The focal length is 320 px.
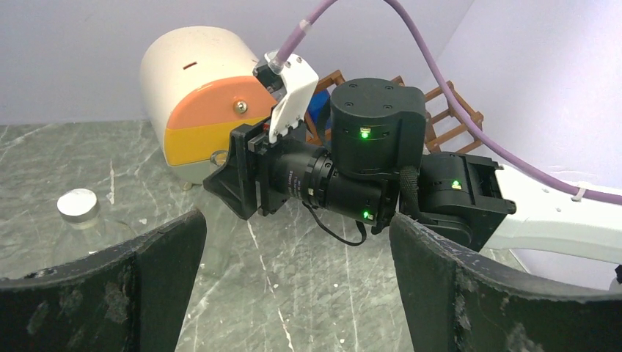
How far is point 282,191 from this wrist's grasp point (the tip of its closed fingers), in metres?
0.159

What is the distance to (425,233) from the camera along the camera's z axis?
11.1 centimetres

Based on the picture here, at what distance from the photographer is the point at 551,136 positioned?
715mm

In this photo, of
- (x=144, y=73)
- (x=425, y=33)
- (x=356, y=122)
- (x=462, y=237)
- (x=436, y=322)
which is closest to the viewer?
(x=436, y=322)

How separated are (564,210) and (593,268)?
2.056 feet

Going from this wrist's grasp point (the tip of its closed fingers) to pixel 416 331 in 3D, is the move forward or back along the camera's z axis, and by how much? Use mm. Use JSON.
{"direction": "back", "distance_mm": 38}

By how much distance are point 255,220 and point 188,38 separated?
1.131 feet

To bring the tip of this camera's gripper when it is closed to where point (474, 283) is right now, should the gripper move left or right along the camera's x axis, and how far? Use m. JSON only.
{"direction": "right", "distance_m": 0.044}

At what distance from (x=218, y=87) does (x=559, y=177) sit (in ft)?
2.486

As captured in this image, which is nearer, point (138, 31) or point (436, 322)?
point (436, 322)

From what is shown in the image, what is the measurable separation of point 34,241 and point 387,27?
83.7 centimetres

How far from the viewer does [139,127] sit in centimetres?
69.0

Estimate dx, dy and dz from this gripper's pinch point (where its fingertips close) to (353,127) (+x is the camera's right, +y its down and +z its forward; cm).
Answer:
(3.6, -5.3, 7.4)

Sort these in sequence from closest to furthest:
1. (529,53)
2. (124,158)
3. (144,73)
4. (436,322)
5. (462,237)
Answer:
(436,322), (462,237), (144,73), (124,158), (529,53)

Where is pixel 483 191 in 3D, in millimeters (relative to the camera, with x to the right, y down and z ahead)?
(141, 11, 258)

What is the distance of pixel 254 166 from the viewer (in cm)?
29.4

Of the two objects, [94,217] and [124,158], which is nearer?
[94,217]

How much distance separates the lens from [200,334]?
1.536 feet

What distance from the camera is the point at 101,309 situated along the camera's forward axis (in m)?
0.075

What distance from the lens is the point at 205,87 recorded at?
46.0cm

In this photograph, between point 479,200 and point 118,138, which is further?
point 118,138

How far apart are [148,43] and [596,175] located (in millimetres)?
942

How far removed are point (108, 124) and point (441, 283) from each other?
76.3 centimetres

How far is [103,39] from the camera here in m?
0.562

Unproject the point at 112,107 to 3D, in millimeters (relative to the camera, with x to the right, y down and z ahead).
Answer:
(-417, -149, 663)

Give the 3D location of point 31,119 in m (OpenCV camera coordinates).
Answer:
(-0.548, -0.115, 0.617)

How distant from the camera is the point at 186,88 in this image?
1.520ft
